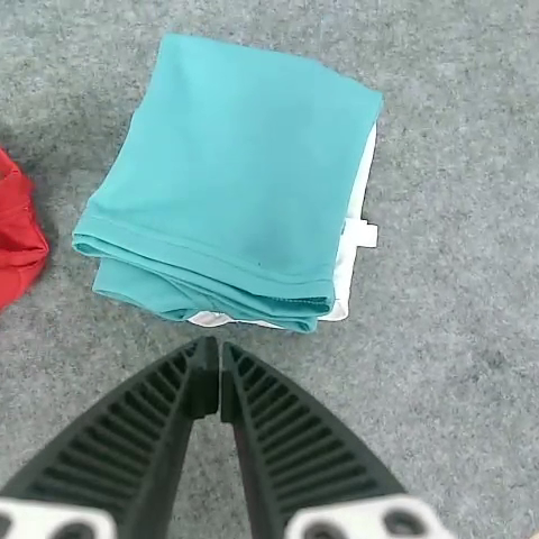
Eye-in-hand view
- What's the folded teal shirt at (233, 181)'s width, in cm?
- Roughly 16.0 cm.
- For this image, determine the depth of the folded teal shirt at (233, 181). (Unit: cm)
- Roughly 29.3 cm.
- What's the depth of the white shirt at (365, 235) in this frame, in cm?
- Roughly 30.8 cm.
